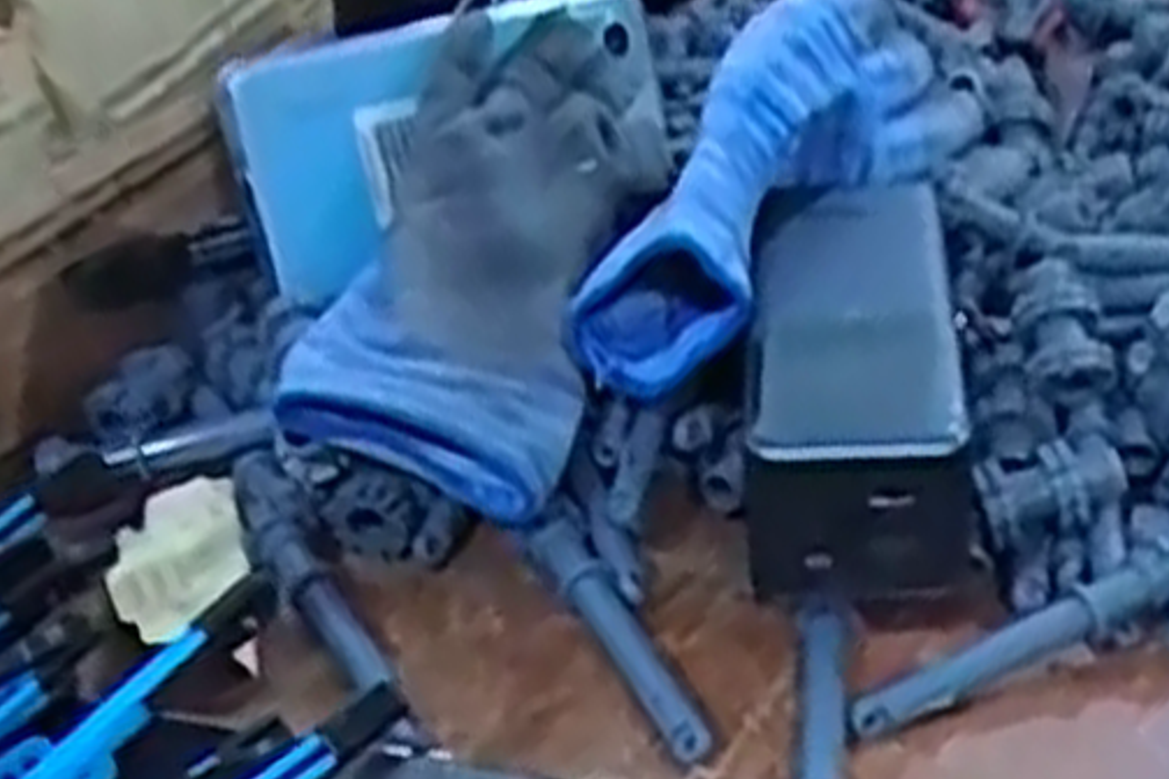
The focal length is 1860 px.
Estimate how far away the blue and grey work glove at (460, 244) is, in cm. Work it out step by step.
Endpoints: (578, 23), (401, 471)
Actual size ~ 14.3 cm
Size in pixels = sqrt((578 - 401)**2 + (471 - 23)**2) = 482 px
Depth = focal length * actual size / size in pixels = 1860 * 14.3 / 482 = 55.2 cm
